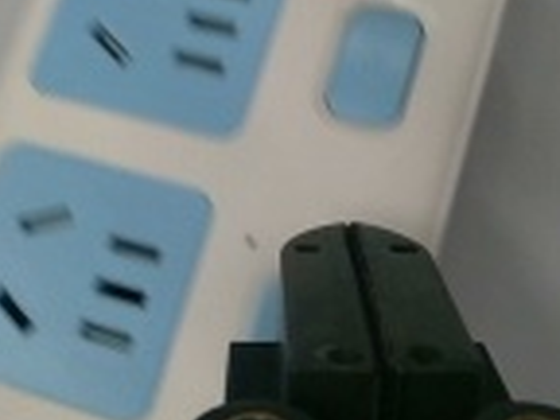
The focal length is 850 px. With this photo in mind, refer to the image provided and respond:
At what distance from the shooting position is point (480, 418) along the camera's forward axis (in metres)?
0.071

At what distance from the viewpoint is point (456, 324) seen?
78 mm

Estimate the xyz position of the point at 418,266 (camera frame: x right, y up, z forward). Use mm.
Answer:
(14, -6, 86)

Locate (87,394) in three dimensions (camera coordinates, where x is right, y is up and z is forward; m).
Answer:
(-0.026, -0.025, 0.114)

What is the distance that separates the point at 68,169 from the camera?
12.2 cm

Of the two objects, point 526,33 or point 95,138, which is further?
point 526,33

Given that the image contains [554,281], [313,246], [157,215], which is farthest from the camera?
[554,281]

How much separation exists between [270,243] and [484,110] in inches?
2.12

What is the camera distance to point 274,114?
0.121 m

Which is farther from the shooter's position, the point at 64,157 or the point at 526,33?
the point at 526,33

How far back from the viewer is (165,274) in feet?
0.384

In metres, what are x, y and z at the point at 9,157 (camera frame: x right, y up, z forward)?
(-0.040, 0.008, 0.124)

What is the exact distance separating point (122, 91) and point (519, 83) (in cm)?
7.0

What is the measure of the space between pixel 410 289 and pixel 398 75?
4.7 centimetres

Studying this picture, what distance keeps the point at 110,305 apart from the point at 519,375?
6.7 centimetres

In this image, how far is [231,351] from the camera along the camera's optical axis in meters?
0.106

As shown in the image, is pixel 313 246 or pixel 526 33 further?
pixel 526 33

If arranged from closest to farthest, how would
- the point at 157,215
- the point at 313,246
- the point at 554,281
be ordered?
the point at 313,246 → the point at 157,215 → the point at 554,281

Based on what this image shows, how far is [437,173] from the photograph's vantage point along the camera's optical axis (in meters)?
0.117

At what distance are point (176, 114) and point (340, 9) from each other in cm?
2.8

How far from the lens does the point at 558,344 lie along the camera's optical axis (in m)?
0.138

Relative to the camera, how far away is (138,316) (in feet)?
0.380

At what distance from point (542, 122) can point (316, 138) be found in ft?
0.160
